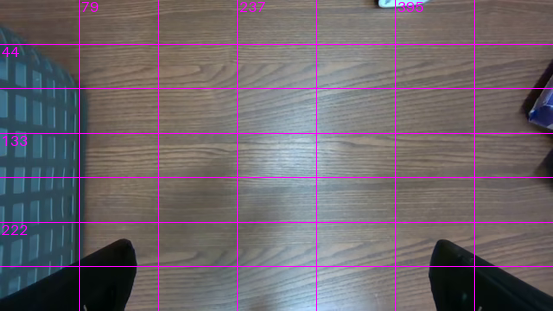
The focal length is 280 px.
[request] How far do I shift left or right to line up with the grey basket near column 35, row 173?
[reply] Relative to the jaws, the side-to-side position of the grey basket near column 35, row 173 is 27.5 centimeters to the left.
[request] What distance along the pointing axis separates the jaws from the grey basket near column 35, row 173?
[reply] In the pointing direction, the distance still to close between the jaws and the grey basket near column 35, row 173 is 20.4 centimeters.
